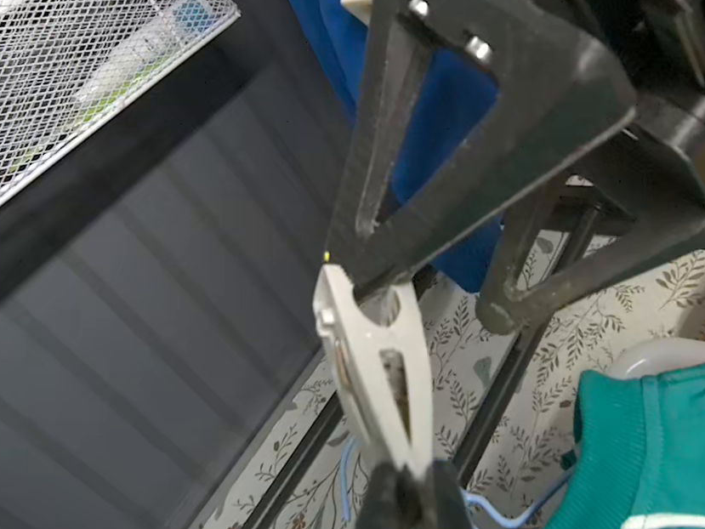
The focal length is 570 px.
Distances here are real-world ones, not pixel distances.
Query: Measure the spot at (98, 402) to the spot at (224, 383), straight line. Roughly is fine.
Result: Around 13 centimeters.
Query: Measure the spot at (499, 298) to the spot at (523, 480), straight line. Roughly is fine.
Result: Around 30 centimeters.
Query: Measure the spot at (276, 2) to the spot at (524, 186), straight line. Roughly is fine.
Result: Around 60 centimeters.
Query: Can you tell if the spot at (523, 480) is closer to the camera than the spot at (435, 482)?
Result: no
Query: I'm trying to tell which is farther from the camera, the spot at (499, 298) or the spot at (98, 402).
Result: the spot at (98, 402)
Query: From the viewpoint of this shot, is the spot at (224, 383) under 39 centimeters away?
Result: no
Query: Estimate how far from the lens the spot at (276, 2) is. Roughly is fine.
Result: Maybe 63 centimeters.
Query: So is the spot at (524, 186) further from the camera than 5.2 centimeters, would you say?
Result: yes
